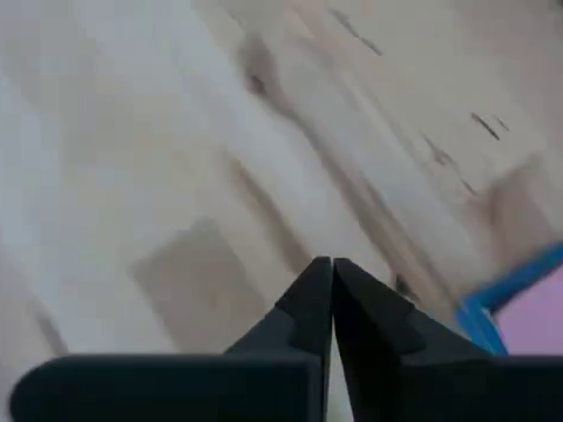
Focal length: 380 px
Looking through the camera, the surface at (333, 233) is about 15.7 centimetres away.
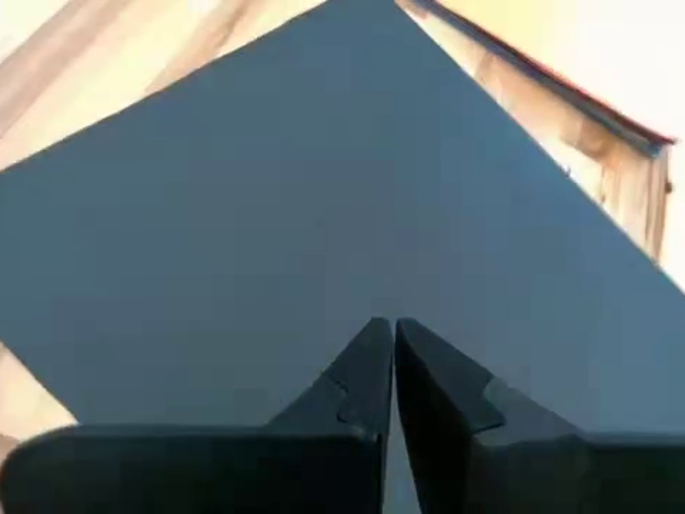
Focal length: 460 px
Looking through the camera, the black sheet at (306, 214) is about 16.7 centimetres away.
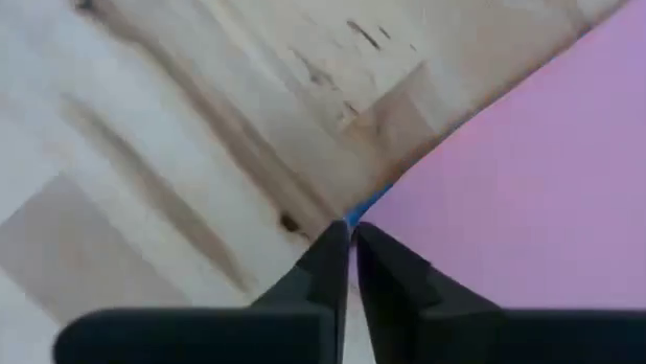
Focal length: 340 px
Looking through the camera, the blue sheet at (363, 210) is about 12.8 centimetres away.
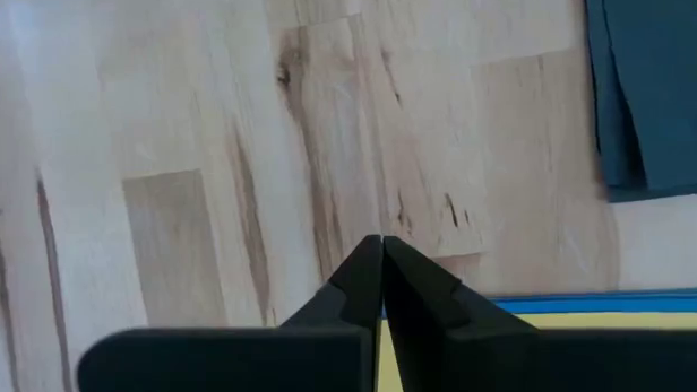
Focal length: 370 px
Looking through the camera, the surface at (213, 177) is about 17.7 centimetres away.
